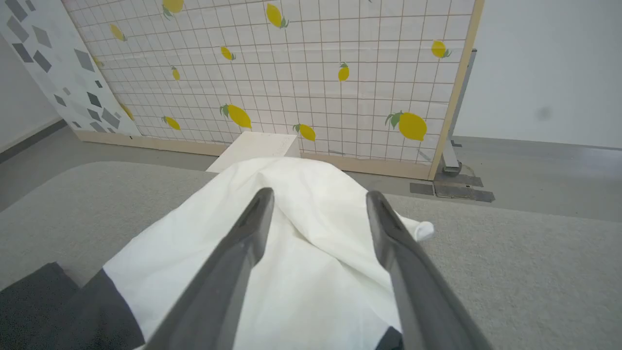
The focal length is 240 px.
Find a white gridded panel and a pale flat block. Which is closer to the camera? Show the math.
White gridded panel: pixel (291, 73), depth ≈ 70.6 cm
Pale flat block: pixel (258, 148), depth ≈ 81.2 cm
Comparison: 70.6 < 81.2
Closer: white gridded panel
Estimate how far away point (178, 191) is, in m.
0.330
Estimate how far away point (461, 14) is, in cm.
50.3
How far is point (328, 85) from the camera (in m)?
0.694
